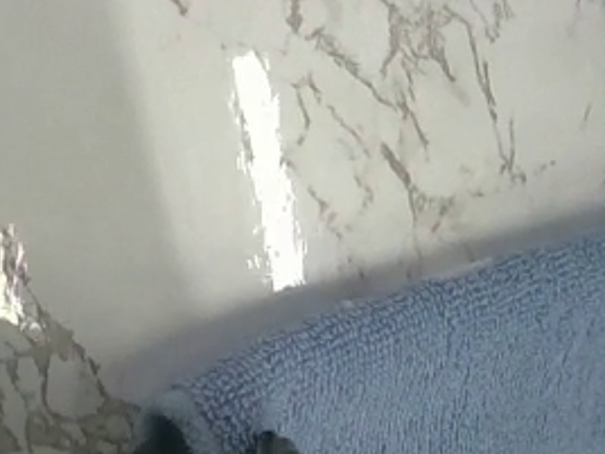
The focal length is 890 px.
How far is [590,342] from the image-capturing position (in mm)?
213

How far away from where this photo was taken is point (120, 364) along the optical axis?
0.472 ft

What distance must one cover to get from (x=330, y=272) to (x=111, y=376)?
0.05 m

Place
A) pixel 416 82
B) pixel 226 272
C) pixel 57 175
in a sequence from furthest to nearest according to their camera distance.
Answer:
pixel 416 82 > pixel 226 272 > pixel 57 175

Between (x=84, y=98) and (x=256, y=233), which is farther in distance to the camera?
(x=256, y=233)

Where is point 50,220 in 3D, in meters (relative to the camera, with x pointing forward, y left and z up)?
(0.133, 0.038, 0.001)

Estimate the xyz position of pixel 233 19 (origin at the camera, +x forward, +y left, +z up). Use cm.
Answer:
(15.0, 1.2, 3.4)

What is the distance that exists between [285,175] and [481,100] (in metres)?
0.05

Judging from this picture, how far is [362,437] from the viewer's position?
0.562 ft

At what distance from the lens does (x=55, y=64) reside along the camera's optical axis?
0.13m

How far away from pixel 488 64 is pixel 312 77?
0.05 m

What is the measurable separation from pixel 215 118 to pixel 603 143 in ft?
0.36

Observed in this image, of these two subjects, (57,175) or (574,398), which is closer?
(57,175)

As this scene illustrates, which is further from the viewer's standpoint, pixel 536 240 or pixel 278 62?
pixel 536 240

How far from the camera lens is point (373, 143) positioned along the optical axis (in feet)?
0.57

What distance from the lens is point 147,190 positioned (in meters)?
0.14

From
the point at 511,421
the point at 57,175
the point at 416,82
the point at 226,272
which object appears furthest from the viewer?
the point at 511,421

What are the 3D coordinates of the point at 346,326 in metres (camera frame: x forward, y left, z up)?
(0.167, -0.008, -0.019)

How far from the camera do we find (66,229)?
5.31 inches

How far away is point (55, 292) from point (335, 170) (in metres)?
0.06

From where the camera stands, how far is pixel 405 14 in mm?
174

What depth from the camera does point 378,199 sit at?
0.577 feet

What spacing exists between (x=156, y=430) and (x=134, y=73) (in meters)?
0.06
